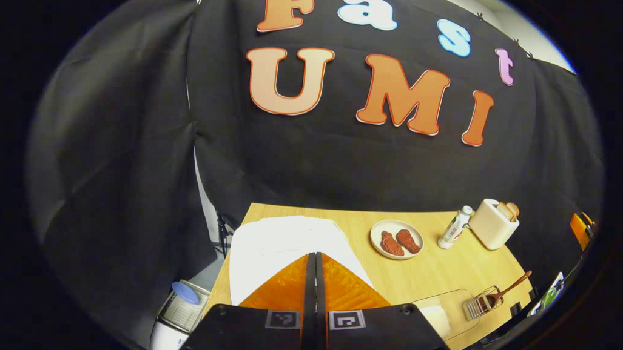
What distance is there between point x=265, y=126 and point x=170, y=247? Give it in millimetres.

Roughly 776 millimetres in a straight line.

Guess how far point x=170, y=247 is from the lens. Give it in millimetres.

The camera is 671 millimetres from point x=170, y=247.

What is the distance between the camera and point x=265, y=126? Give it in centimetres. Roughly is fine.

I'd say 71 centimetres.

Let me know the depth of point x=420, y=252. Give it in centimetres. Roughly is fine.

It's 50 centimetres away.

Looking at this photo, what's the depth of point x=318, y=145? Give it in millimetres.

Approximately 726 millimetres.

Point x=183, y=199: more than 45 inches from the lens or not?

No

